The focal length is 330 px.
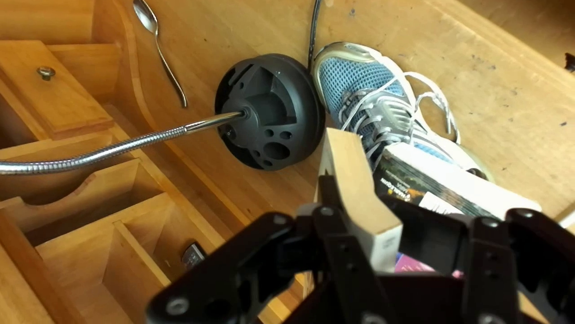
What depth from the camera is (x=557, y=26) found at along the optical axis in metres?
0.568

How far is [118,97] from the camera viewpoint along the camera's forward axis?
0.723m

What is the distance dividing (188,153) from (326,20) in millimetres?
390

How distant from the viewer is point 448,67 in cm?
36.8

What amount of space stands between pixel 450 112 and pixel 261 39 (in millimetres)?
285

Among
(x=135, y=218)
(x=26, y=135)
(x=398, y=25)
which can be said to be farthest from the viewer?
(x=26, y=135)

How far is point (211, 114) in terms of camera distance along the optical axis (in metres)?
0.604

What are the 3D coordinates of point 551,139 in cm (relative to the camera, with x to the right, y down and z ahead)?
(26.7, -2.4, 33.7)

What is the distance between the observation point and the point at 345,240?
101 mm

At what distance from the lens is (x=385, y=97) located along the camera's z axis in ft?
1.157

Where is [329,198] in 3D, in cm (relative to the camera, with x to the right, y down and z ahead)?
(1.7, 1.5, 14.5)

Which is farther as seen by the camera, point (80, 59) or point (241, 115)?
point (80, 59)

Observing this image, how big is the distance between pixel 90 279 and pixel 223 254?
0.446m

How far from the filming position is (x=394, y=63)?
38.6cm

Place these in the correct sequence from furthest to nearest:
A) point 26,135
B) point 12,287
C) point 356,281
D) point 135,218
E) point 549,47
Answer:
point 549,47 → point 26,135 → point 135,218 → point 12,287 → point 356,281

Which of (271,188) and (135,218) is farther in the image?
(271,188)

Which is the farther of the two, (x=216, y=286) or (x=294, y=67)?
(x=294, y=67)

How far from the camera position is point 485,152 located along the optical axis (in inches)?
14.72

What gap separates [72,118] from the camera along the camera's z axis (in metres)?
0.464

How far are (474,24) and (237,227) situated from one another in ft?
1.605

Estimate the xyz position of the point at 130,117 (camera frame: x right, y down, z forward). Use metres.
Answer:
(-0.351, -0.100, 0.724)

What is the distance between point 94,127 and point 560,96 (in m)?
0.573

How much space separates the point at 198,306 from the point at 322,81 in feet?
1.146
